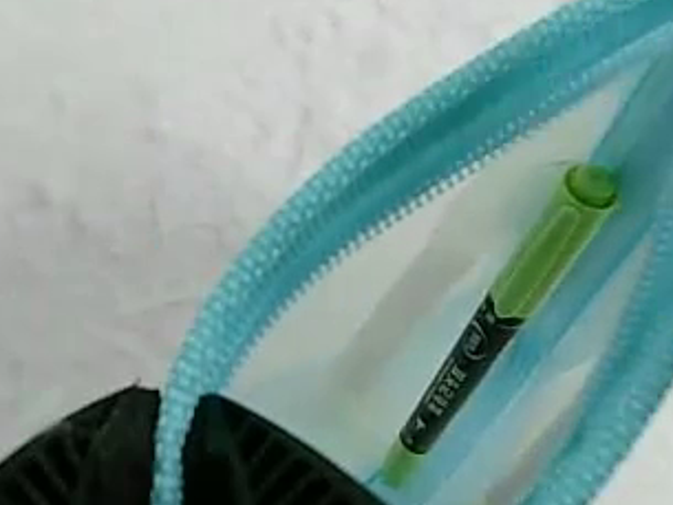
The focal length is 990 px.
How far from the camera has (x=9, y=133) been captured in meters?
0.32

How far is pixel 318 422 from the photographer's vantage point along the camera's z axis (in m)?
0.31

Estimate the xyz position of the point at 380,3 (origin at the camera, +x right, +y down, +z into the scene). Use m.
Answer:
(0.014, -0.081, 0.331)

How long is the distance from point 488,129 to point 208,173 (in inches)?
6.84

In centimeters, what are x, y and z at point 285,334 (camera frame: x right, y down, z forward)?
(-1.6, 2.6, 31.9)

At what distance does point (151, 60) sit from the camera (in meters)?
0.33

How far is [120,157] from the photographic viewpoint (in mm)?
318

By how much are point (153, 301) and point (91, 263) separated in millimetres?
23

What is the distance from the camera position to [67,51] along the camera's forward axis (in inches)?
12.77

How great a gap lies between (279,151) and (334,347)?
0.07 meters

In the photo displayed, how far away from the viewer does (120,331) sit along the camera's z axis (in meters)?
0.31

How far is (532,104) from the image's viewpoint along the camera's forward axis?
0.521 ft

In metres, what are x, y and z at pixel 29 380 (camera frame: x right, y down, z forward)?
(-0.096, 0.040, 0.303)

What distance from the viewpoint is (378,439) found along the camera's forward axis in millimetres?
307

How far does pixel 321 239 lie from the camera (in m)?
0.15
